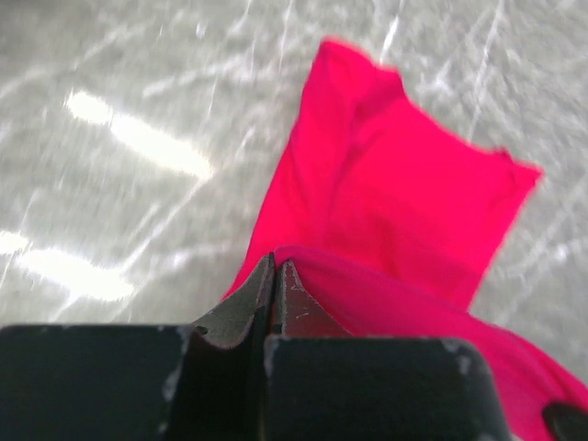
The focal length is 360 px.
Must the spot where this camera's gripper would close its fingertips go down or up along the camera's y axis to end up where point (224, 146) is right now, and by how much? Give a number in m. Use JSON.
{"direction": "up", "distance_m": 0.079}

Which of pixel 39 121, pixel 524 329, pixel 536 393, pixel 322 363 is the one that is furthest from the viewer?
pixel 524 329

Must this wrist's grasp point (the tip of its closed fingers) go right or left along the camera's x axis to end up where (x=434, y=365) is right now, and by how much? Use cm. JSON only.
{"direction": "right", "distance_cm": 1.8}

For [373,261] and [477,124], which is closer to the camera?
[373,261]

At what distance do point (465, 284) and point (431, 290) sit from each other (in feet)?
0.123

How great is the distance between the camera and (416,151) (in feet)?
1.041

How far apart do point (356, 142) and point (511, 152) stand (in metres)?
0.171

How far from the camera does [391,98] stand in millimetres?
307

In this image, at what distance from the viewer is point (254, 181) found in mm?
295

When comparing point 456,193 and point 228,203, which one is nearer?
point 228,203

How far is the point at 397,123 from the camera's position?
0.313 m

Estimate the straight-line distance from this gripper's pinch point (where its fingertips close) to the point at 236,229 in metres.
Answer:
0.150

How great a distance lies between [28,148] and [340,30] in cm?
26.1

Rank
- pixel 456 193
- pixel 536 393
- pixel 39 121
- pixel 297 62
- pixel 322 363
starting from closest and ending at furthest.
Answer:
pixel 322 363 < pixel 536 393 < pixel 39 121 < pixel 297 62 < pixel 456 193

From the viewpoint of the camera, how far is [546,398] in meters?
0.210

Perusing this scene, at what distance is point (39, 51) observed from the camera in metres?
0.255

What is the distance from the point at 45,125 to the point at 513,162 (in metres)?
0.402

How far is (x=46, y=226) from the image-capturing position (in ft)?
0.856

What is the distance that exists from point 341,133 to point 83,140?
0.196 m

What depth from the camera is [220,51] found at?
11.19 inches

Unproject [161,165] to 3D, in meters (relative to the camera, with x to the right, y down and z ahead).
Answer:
(-0.102, -0.044, 0.278)

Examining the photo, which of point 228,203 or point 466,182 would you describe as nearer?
point 228,203

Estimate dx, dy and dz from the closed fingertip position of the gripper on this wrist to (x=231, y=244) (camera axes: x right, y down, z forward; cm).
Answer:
(-4.4, 0.0, 14.3)

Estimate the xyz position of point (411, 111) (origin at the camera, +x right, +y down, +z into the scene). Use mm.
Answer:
(105, -98, 316)

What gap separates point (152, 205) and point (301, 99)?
5.76 inches

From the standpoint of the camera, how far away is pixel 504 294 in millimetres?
358

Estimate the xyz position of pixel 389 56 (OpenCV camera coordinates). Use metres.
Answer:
(0.086, -0.148, 0.318)
